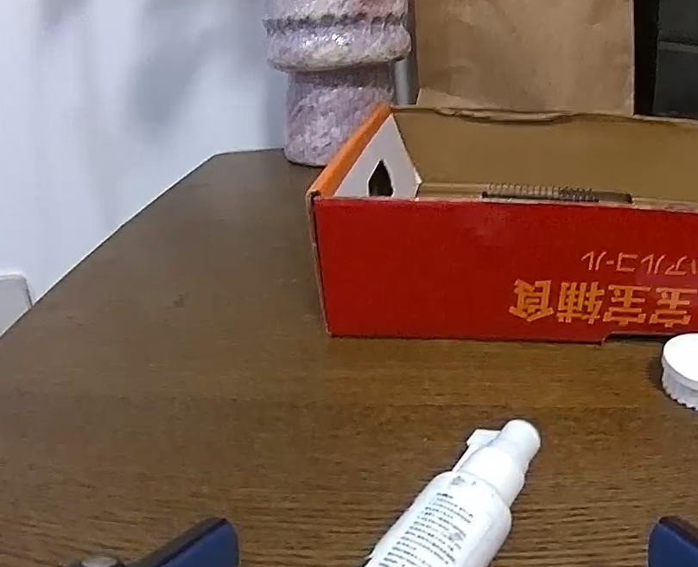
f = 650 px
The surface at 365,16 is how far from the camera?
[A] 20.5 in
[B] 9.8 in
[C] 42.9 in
A
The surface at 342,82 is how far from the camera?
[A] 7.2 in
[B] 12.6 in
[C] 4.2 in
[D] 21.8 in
D
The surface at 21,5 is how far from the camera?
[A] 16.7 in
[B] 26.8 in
B
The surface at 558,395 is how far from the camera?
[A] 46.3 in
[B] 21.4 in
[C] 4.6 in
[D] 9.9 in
D
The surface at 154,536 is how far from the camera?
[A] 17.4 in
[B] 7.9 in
B
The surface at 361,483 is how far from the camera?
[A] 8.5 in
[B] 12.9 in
A
